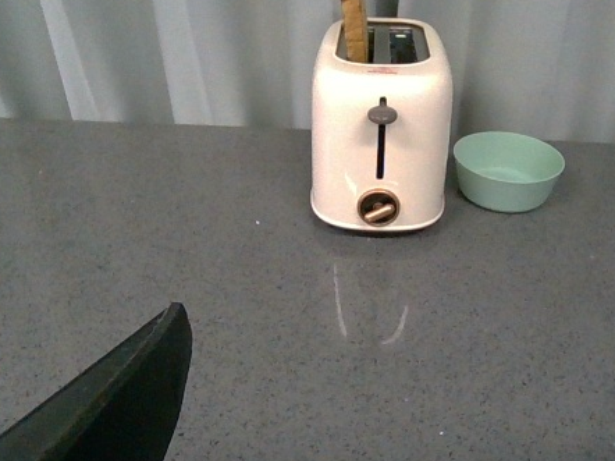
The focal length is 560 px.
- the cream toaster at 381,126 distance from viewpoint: 46.0 centimetres
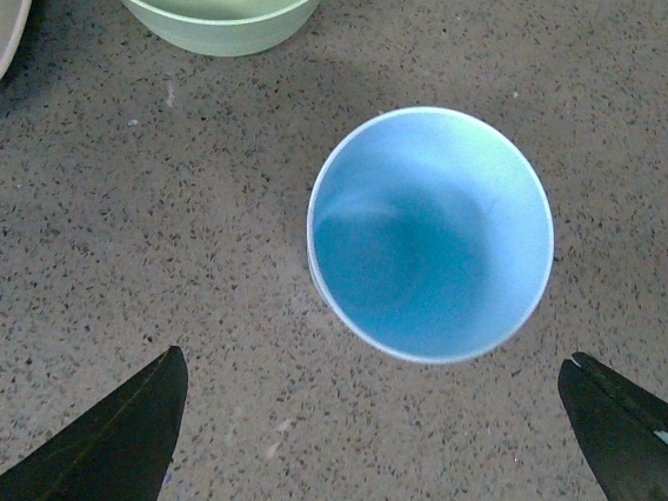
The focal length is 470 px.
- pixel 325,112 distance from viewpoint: 22.7 centimetres
